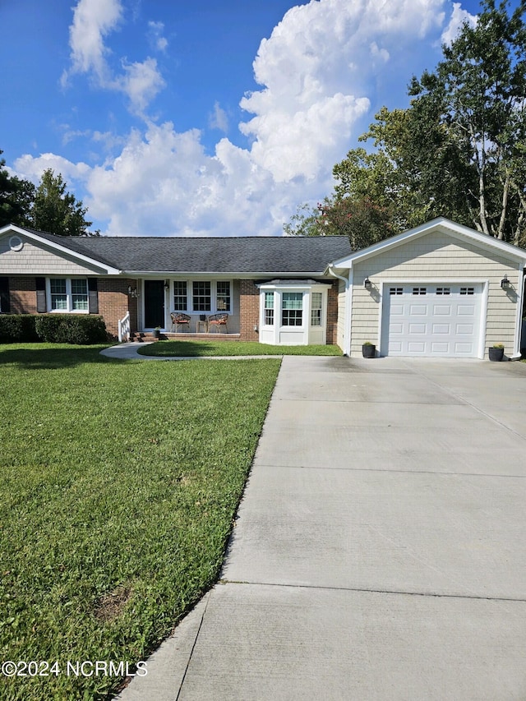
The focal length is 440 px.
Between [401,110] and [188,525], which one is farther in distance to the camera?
[401,110]

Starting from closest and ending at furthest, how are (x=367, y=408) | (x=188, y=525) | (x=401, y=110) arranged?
(x=188, y=525), (x=367, y=408), (x=401, y=110)

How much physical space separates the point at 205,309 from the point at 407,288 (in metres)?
8.70

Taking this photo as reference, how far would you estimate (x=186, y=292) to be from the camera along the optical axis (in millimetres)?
18891

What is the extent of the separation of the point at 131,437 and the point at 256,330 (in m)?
12.3

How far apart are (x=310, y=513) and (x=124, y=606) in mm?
1746

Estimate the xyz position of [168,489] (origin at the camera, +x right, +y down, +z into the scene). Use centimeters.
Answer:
(-88, 129, 407)

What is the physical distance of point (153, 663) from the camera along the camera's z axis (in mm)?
2203

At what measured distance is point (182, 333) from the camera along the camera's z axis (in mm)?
18531

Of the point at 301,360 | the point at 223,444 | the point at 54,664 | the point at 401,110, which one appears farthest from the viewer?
the point at 401,110

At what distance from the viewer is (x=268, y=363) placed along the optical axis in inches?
472

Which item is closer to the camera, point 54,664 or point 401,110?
point 54,664

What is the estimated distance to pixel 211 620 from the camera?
2500 millimetres

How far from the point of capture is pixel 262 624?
2477 millimetres

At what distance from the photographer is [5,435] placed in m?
5.56

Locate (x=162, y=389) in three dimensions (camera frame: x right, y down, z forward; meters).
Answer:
(-1.95, 0.75, 8.51)

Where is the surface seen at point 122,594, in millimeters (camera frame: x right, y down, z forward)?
(-848, 1469, 2641)

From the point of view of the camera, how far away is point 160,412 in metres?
6.75

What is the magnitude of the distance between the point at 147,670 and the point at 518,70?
28.5 metres

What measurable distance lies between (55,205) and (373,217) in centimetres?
2499

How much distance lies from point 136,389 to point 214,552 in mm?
5816

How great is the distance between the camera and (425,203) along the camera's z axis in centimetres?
2452

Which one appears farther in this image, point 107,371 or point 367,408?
point 107,371
